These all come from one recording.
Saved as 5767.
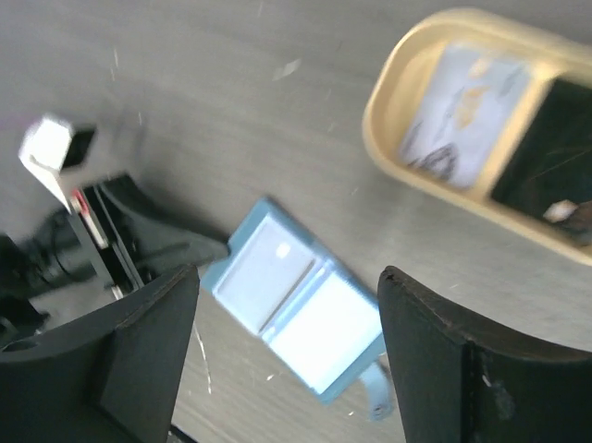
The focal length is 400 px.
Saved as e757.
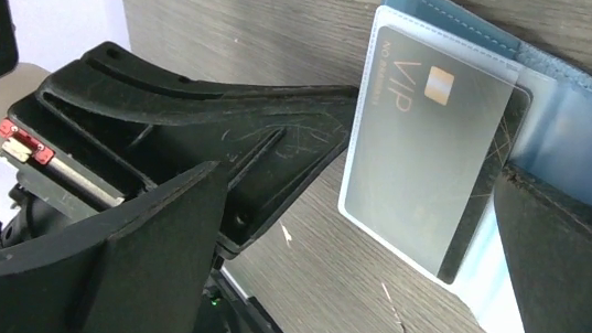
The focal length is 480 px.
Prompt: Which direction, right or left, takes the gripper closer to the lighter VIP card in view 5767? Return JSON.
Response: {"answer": "right"}

